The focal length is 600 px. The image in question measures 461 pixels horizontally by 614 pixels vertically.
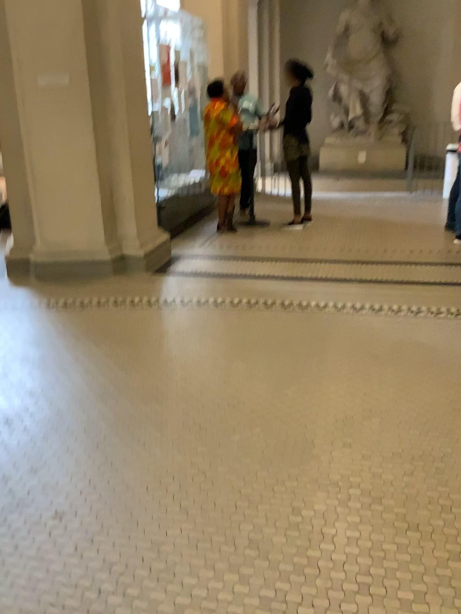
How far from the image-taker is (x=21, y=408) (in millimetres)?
2890

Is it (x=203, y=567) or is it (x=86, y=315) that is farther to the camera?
(x=86, y=315)

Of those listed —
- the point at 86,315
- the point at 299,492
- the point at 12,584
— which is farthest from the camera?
the point at 86,315

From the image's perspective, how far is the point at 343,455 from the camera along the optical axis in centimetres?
245

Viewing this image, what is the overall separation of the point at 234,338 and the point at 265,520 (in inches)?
65.9

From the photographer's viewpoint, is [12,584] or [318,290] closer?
[12,584]

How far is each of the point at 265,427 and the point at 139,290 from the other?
223 cm

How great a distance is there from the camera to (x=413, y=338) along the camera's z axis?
3617 millimetres

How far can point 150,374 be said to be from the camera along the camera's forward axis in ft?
10.6

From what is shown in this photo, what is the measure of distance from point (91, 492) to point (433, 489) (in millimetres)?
1270

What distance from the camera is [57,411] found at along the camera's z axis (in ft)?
9.36

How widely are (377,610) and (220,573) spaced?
0.47 meters

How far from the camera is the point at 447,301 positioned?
4081 millimetres

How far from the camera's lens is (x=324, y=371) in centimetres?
320

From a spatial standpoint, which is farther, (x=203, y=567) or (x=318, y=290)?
(x=318, y=290)

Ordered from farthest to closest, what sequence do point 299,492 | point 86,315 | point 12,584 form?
point 86,315 → point 299,492 → point 12,584

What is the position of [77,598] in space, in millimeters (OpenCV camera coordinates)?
(-451, 861, 1774)

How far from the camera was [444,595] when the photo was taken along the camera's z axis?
1.77 metres

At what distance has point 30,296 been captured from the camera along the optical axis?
15.1 ft

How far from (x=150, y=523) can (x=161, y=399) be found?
2.95 feet

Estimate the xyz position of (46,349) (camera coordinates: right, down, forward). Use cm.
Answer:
(-111, 26, 359)

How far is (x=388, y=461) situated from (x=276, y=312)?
1800 mm

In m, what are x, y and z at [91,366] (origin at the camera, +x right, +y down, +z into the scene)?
(-0.78, 0.33, 3.34)
